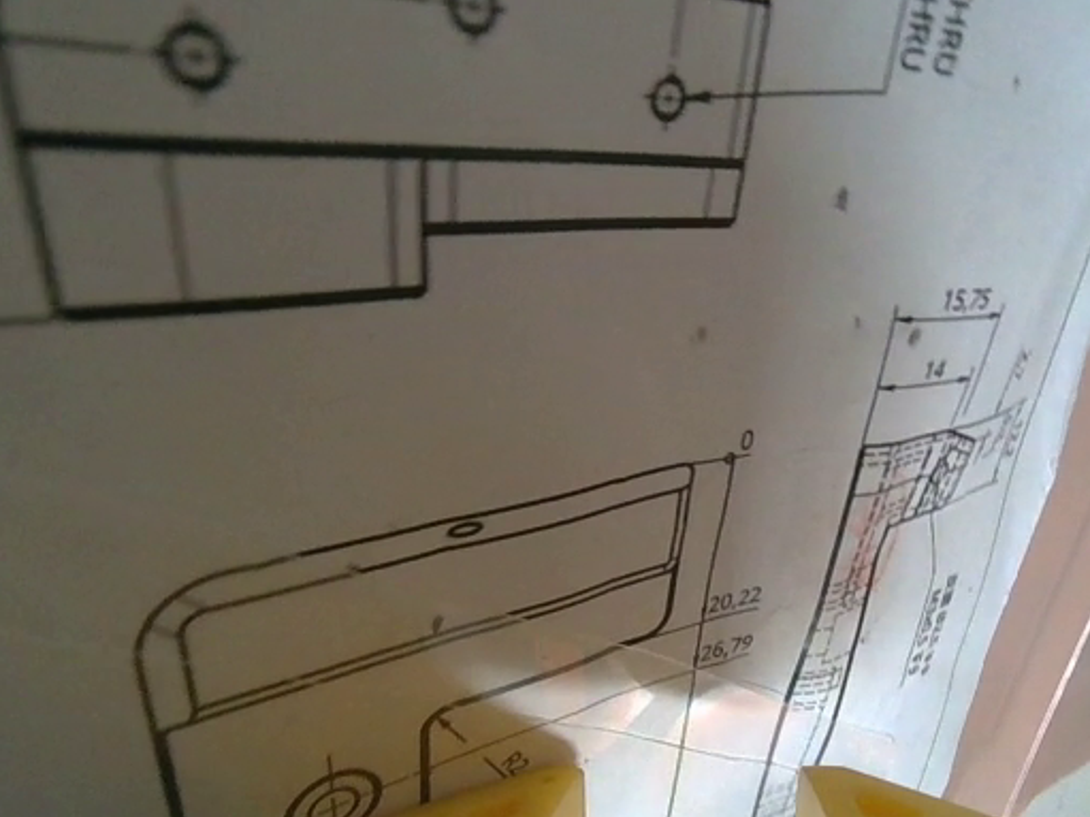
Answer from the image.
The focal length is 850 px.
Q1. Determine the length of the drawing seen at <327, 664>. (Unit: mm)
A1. 51 millimetres

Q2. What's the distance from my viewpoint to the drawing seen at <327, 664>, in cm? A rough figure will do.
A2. 6 centimetres

